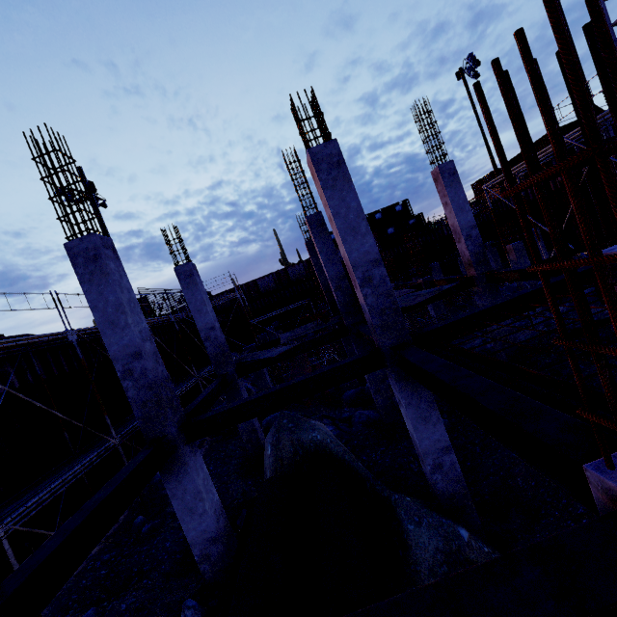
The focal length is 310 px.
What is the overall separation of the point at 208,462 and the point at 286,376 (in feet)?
43.7

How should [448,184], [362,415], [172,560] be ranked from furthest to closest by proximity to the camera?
[362,415]
[448,184]
[172,560]

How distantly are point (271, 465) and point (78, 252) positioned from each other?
6.92m

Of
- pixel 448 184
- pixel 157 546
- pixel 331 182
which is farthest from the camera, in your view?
pixel 448 184

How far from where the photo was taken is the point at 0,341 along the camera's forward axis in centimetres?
784

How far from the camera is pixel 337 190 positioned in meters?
5.94

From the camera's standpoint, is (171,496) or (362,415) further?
(362,415)

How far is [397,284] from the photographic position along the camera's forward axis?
21078mm

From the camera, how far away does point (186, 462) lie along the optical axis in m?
6.10

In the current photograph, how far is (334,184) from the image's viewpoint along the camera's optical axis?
594cm

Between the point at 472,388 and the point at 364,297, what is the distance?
3.04 metres

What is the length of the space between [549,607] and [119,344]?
6.65 metres

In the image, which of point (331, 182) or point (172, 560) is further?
point (172, 560)

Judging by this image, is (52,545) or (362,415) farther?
(362,415)

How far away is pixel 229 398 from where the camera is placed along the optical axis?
11.1 meters

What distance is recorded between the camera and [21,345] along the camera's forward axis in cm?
964

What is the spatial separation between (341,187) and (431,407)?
4.67 metres

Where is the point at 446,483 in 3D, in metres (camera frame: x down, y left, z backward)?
(3.52, -2.79, -6.21)

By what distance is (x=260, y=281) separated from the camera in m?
37.9

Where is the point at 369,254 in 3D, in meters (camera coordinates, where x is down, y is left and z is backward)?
(-1.06, -1.19, -6.00)

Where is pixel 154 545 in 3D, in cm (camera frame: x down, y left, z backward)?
(646, 419, -841)

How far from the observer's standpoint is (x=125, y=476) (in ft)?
15.2

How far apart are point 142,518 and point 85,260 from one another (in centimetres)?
841
